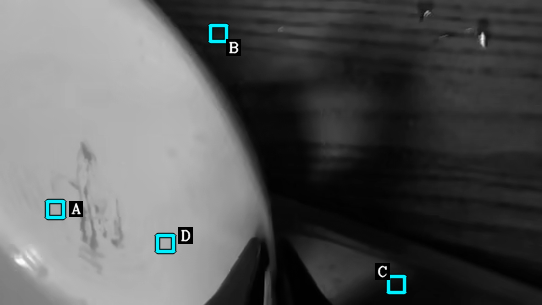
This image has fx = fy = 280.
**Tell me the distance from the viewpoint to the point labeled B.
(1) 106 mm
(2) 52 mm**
(1) 106 mm

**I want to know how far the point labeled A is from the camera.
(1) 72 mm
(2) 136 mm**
(2) 136 mm

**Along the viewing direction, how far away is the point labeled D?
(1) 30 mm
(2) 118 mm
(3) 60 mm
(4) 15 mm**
(2) 118 mm

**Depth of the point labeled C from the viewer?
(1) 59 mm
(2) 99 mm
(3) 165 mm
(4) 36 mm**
(2) 99 mm

